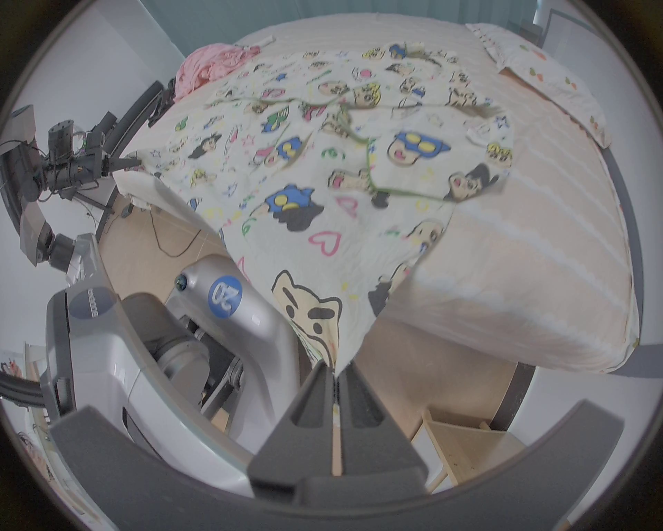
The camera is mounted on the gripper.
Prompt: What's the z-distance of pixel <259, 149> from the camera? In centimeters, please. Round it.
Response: That's 19 cm.

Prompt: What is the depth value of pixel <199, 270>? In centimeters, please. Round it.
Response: It's roughly 39 cm from the lens.

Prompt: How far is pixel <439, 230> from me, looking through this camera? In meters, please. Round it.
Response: 0.13 m, roughly.

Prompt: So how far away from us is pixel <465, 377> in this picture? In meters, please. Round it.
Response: It's about 0.44 m away.

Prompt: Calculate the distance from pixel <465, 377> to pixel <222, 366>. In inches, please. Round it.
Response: It's about 29 in.

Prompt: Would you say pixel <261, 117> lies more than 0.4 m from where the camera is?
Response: No.

